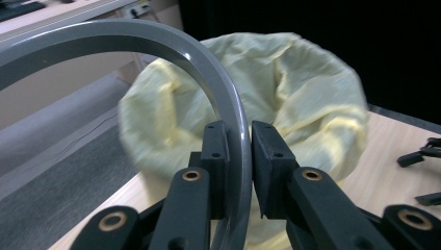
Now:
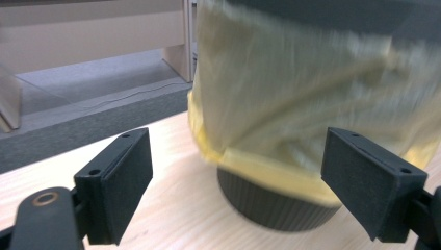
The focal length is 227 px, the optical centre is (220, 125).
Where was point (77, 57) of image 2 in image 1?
[28, 109]
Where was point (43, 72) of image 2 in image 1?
out of view
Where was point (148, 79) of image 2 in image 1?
[109, 104]
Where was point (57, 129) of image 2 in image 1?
[34, 186]
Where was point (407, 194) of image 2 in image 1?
on the gripper
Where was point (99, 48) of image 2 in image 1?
[47, 93]
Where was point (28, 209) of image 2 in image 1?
on the gripper
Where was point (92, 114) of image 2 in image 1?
[64, 158]
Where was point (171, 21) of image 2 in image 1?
hidden
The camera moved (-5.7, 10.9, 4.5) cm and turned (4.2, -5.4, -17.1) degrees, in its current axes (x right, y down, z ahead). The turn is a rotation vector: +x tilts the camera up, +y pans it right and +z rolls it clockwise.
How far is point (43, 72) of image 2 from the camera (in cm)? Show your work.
Same point in image 1: out of view, so can't triangulate
Estimated depth ≈ 186.7 cm
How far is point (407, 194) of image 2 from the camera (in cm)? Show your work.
Same point in image 1: it moves with the camera, so can't triangulate
Estimated depth ≈ 6.2 cm
